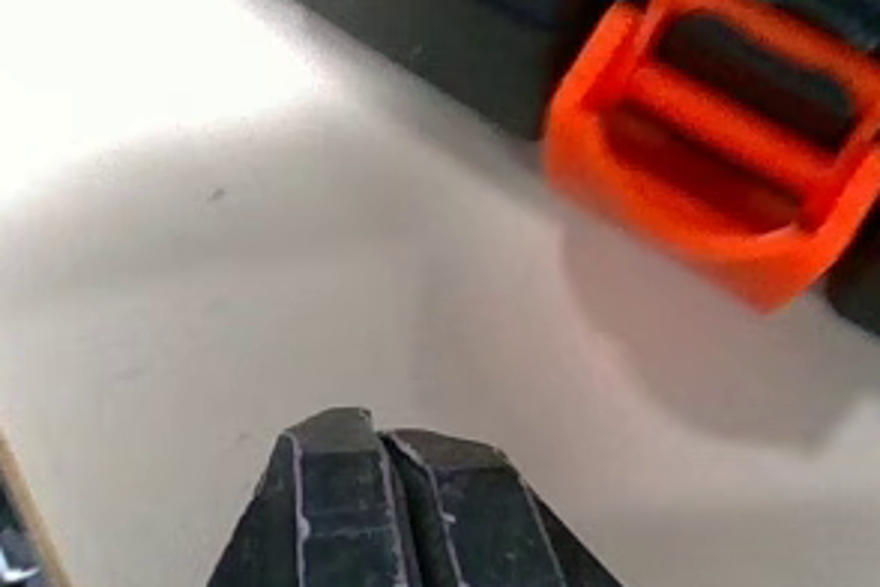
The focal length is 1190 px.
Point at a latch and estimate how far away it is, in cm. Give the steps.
Pixel: (731, 145)
Edges: (587, 39), (871, 206)
Span in the image = sqrt((871 - 587)^2 + (206 - 39)^2) = 329 px
Real span: about 2.9 cm
Distance = focal length * real span / span in the image = 1190 * 2.9 / 329 = 10.5 cm
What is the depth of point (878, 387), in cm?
13.5
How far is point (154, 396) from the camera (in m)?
0.141
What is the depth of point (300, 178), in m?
0.149
